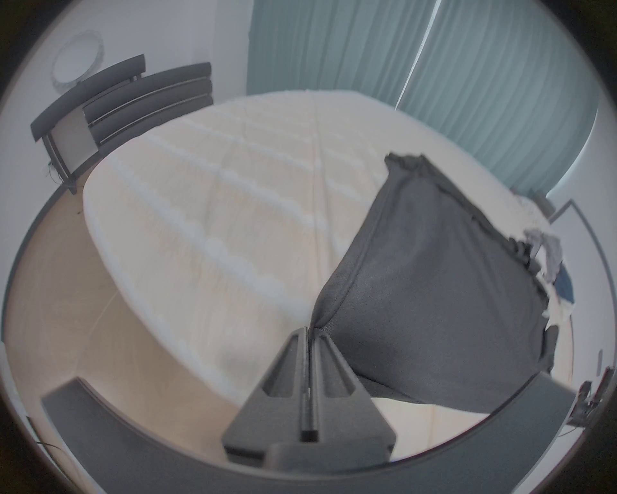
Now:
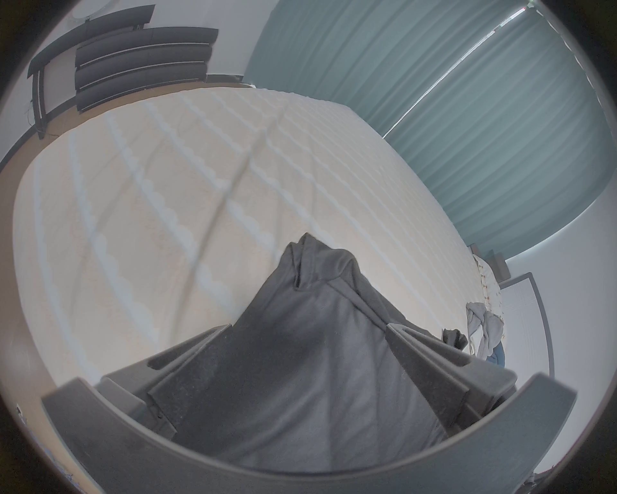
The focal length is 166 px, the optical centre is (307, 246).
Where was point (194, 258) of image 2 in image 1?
[320, 175]
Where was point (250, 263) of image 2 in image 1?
[358, 177]
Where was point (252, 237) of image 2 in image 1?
[351, 165]
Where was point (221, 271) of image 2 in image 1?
[342, 182]
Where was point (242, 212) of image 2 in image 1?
[335, 153]
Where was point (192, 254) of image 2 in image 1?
[317, 174]
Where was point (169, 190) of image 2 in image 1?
[276, 146]
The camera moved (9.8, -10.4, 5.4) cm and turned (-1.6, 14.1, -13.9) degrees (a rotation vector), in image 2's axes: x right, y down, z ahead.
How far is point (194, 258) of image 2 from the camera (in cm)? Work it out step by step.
Match in image 1: (320, 175)
Lens distortion: too large to triangulate
Depth ≈ 14.2 cm
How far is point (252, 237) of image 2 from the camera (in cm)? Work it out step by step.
Match in image 1: (351, 165)
Lens distortion: too large to triangulate
Depth ≈ 18.3 cm
